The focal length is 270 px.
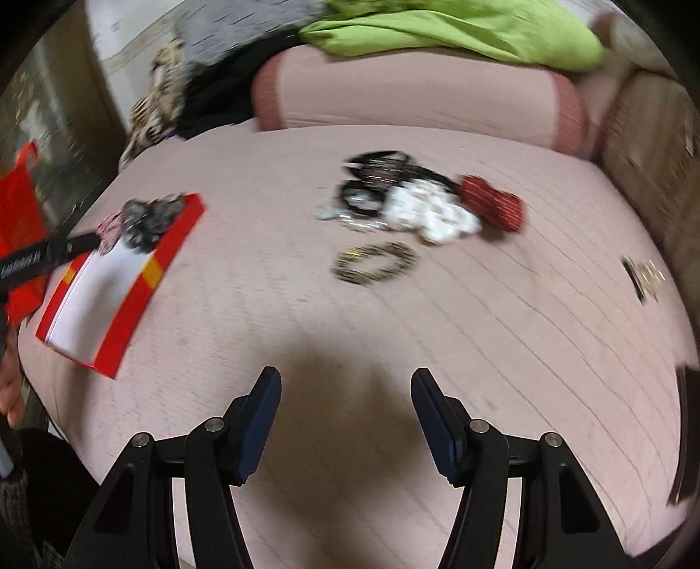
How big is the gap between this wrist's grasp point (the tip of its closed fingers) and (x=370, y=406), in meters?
0.052

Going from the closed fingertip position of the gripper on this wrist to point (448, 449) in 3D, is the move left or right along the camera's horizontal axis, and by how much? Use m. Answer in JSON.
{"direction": "right", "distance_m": 0.030}

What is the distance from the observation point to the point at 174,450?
2.49 inches

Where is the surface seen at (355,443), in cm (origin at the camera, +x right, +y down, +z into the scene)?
(0.6, 8.9, 15.3)

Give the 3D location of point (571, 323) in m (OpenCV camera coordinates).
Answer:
(0.199, 0.019, 0.175)

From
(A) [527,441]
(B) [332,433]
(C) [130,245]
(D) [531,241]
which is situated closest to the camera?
(A) [527,441]

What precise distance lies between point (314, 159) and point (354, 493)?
41.7 cm

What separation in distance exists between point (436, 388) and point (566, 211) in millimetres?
346

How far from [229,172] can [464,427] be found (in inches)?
18.86

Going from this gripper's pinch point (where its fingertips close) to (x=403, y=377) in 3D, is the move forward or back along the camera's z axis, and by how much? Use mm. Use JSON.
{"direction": "forward", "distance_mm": 47}

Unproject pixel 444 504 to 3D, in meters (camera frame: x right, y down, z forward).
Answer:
(0.060, 0.124, 0.122)

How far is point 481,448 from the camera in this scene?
0.062 metres

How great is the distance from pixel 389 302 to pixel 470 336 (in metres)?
0.070

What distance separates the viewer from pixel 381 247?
0.251 metres

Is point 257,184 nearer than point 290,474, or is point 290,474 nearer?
point 290,474

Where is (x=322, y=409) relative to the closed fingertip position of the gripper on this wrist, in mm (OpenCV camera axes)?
(-17, 35, 39)

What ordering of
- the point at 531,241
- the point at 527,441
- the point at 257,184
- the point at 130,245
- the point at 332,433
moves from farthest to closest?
the point at 257,184 > the point at 130,245 > the point at 531,241 > the point at 332,433 > the point at 527,441

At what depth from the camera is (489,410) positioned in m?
0.152

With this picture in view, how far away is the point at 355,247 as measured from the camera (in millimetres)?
253

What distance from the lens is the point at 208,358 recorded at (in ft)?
0.647

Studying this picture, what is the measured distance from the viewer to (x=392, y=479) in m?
0.137

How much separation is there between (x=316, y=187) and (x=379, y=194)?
91mm

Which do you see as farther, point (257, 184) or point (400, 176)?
point (257, 184)

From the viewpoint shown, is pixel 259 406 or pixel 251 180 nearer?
pixel 259 406

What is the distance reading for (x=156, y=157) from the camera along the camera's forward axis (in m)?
0.545

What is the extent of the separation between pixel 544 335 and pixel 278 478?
0.226 meters

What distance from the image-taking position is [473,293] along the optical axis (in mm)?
209
